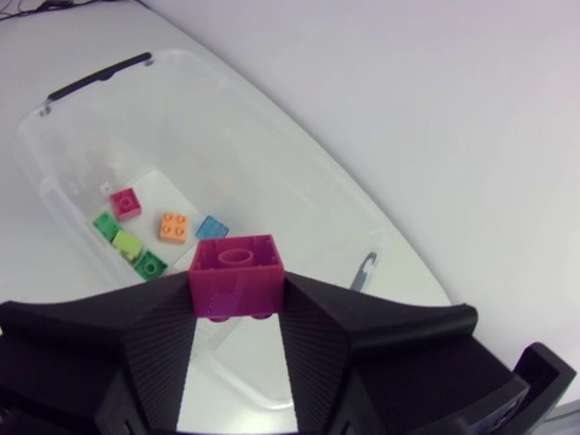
Is distance camera to the container @ x=331, y=181 smaller than 60cm?
Yep.

Quick one: depth of the spot at x=36, y=158?
Approx. 11.8cm.

Estimate the real-world distance between the spot at x=167, y=69 and the spot at x=174, y=266.
Approx. 22.5cm.

Tell me the distance between the camera and the spot at x=175, y=239.
Approx. 30.6cm.

Estimate the true distance between the container @ x=331, y=181 and the spot at x=146, y=149.
Approx. 22.5cm.

Is the spot at x=433, y=68 at a shallower depth than the spot at x=427, y=116?
Yep.

